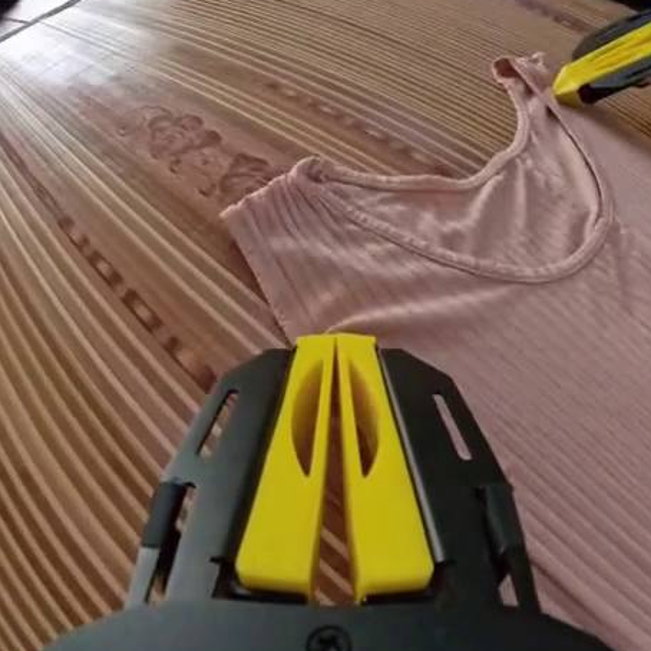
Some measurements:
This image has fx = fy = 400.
Query: Identify the one closer to the camera: the point at (x=478, y=364) or the point at (x=270, y=138).
Result: The point at (x=478, y=364) sits closer.
Query: What distance separates the point at (x=478, y=364) from the point at (x=270, y=138)?
Result: ~24.1 cm
Query: What's the straight distance from the point at (x=383, y=126) over to the point at (x=201, y=210)?
Result: Just about 17.1 cm.
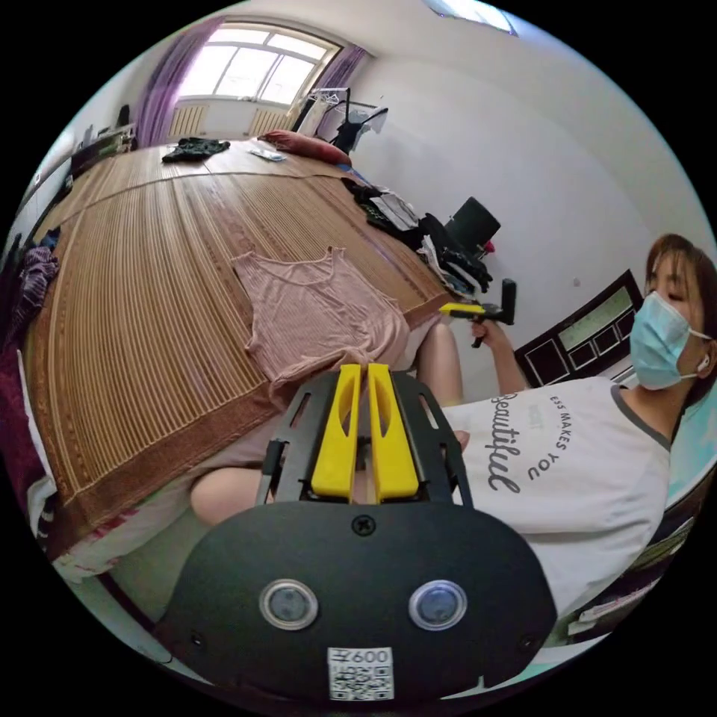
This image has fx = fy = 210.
Query: Identify the one closer to the camera: the point at (x=284, y=275) or the point at (x=301, y=249).
Result: The point at (x=284, y=275) sits closer.
Query: What distance separates the point at (x=184, y=426) from the point at (x=395, y=229)?
Result: ~133.7 cm
Query: What's the straight distance from the point at (x=402, y=320) over to the point at (x=301, y=249)?
Result: Just about 47.2 cm.
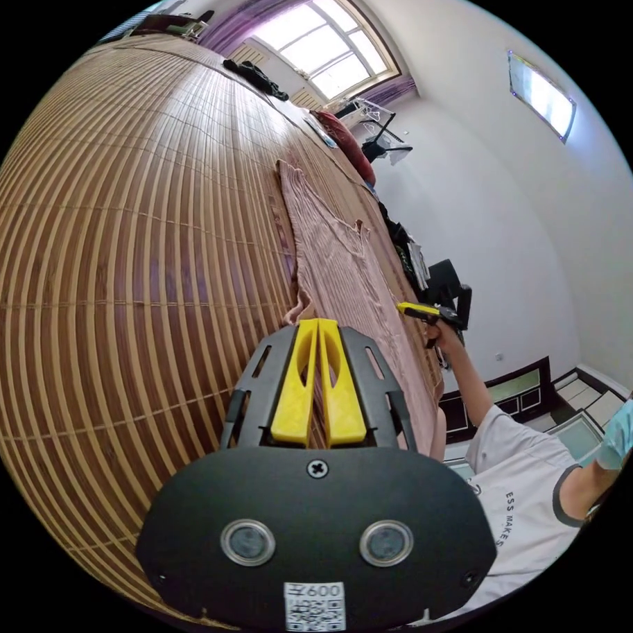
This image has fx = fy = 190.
Query: Identify the one closer to the camera: the point at (x=396, y=240) or the point at (x=478, y=255).
Result: The point at (x=396, y=240) sits closer.
Query: What distance separates the point at (x=426, y=221) from the point at (x=391, y=154)?
Result: ~138.1 cm
Query: What's the straight distance from the point at (x=432, y=204) over to the point at (x=409, y=260)?
Result: Just about 291.7 cm.
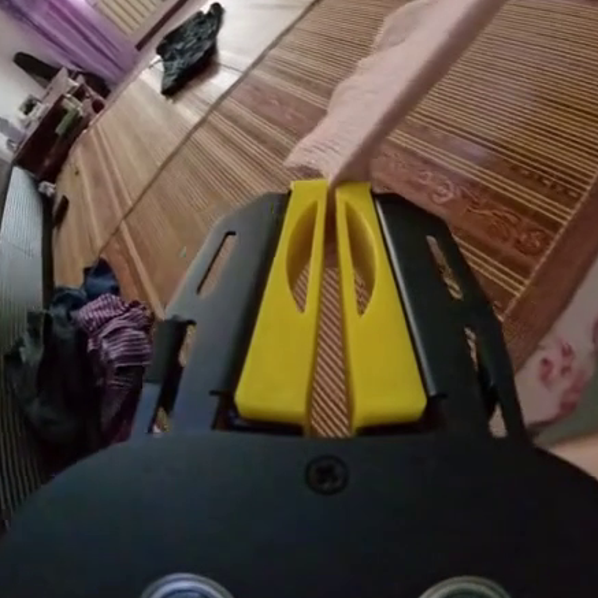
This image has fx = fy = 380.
Query: Identify the one closer to the camera: the point at (x=112, y=126) or the point at (x=82, y=62).
Result: The point at (x=112, y=126) sits closer.
Query: What distance separates the point at (x=82, y=62) from the point at (x=255, y=107)?
Result: ~426.1 cm
Query: What's the straight distance from the point at (x=41, y=159) over to the point at (x=97, y=249)?
Result: Just about 153.0 cm.
